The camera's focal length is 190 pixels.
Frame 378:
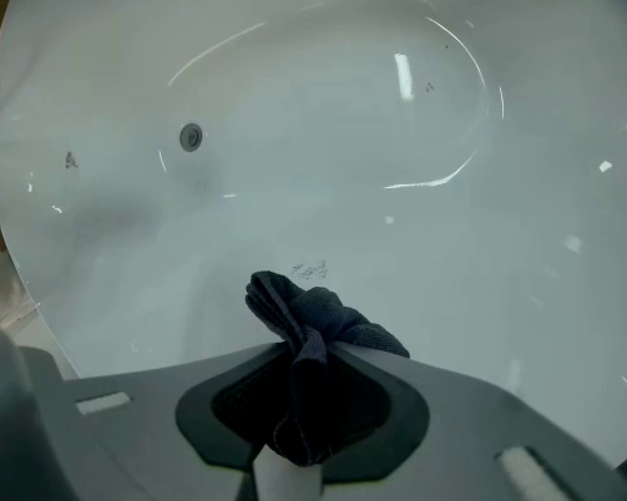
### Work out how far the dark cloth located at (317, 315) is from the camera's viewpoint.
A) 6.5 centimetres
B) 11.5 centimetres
B)

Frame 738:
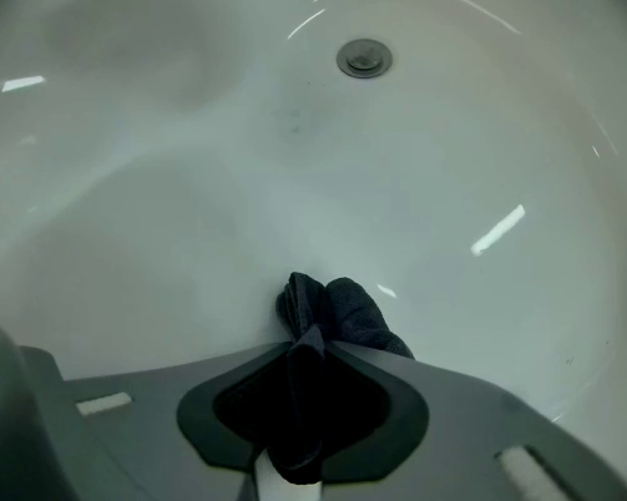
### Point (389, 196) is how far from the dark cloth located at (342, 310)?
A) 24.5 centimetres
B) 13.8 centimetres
B)

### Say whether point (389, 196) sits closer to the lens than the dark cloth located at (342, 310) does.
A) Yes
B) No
B)

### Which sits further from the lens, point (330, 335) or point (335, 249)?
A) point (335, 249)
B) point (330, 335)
A)

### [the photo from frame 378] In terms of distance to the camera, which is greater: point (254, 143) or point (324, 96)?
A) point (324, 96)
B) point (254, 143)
B)

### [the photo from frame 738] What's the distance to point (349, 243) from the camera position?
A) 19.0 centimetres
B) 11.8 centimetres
A)

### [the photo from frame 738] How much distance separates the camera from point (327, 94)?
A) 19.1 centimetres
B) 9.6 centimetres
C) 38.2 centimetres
A)

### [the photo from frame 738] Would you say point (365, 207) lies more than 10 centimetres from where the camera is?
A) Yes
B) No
A)

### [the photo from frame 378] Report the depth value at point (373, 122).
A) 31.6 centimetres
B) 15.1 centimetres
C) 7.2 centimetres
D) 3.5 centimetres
A)

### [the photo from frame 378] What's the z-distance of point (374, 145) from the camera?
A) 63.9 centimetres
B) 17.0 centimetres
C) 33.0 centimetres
C)

